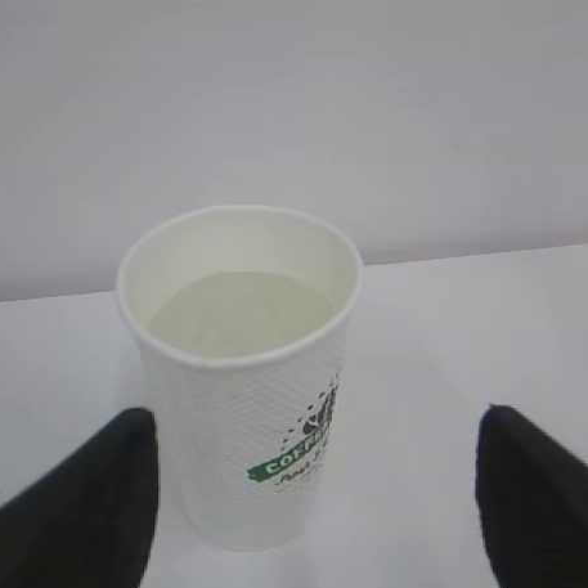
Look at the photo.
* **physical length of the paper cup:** 0.13 metres.
